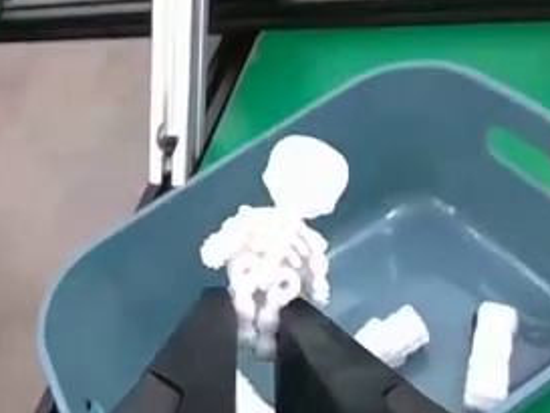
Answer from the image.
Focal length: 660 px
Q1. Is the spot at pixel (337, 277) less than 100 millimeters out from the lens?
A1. no

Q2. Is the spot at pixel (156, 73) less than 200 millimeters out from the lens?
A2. no

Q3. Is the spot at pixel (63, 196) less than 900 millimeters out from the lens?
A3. no

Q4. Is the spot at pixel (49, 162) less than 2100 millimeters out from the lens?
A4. yes

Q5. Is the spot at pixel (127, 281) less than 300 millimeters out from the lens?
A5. yes

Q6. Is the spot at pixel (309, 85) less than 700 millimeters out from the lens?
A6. yes

